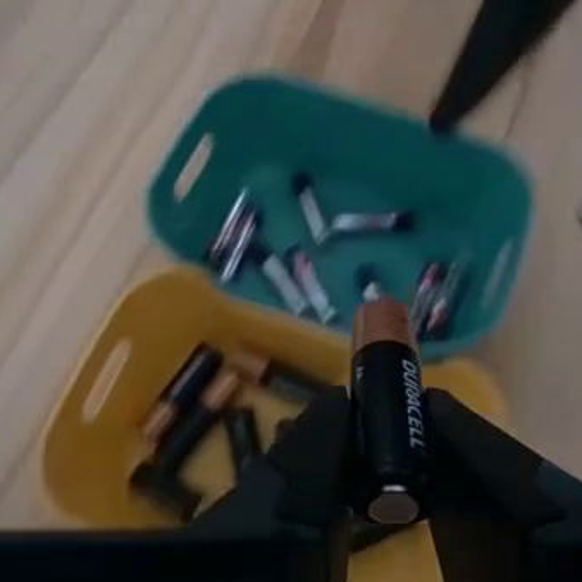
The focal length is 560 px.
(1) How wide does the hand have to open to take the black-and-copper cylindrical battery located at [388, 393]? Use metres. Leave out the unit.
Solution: 0.012
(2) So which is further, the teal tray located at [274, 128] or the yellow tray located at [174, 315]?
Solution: teal tray
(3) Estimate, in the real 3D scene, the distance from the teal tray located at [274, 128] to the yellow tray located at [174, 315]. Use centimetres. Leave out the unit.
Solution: 11.1
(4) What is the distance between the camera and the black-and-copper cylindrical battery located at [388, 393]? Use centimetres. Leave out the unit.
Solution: 9.6
